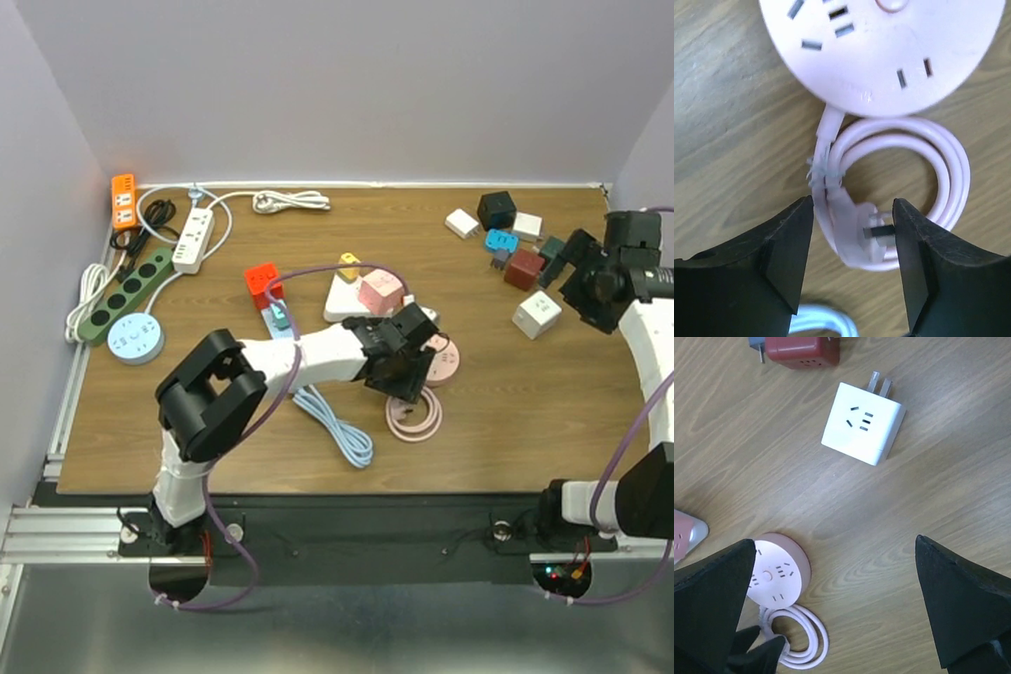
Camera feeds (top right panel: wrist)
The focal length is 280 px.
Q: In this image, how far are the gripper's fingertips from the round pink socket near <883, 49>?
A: 3.1 in
